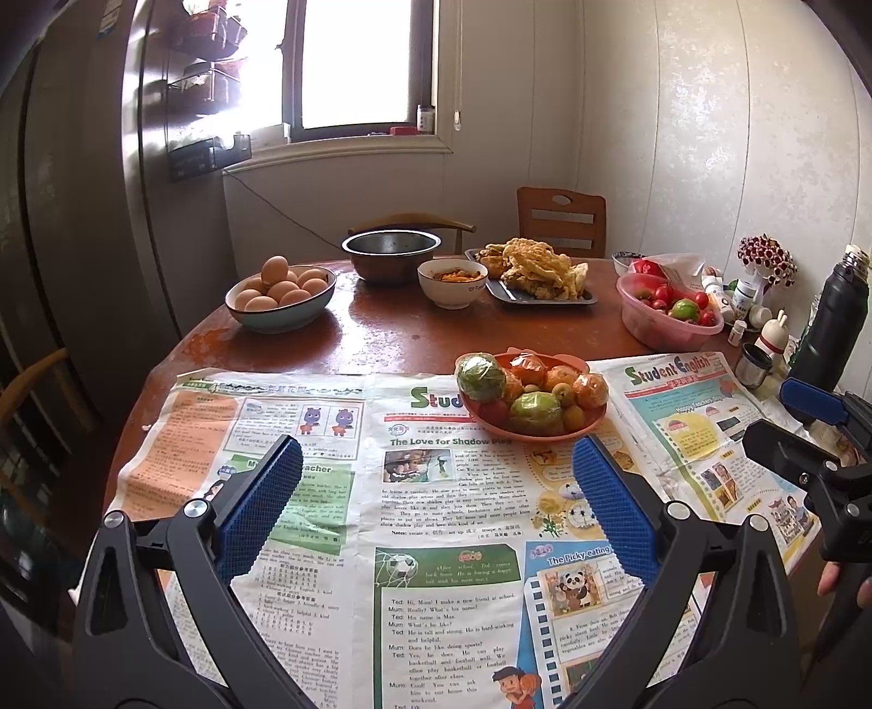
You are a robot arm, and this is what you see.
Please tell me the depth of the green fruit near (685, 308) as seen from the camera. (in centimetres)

41.2

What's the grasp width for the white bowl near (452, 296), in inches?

3.9

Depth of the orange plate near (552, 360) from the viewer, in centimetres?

38.5

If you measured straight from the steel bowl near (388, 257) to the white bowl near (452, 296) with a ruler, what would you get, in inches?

5.4

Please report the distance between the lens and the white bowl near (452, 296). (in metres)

0.511

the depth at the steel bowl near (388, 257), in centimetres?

55.6

